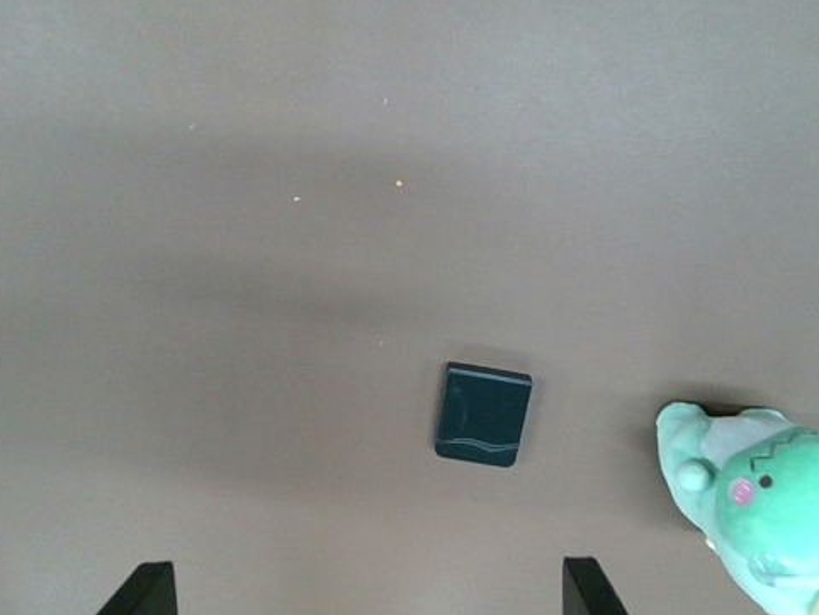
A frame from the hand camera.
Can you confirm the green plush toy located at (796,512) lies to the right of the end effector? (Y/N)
Y

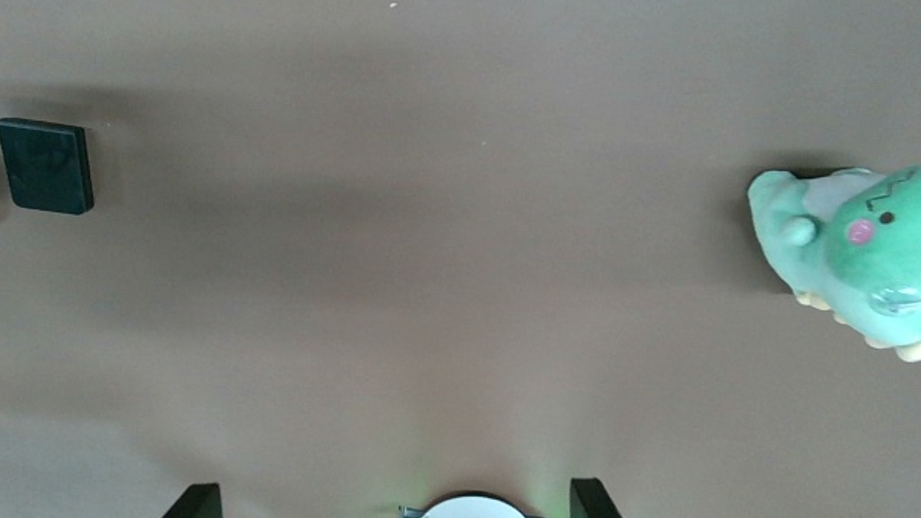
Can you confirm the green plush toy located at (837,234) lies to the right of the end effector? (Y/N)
Y

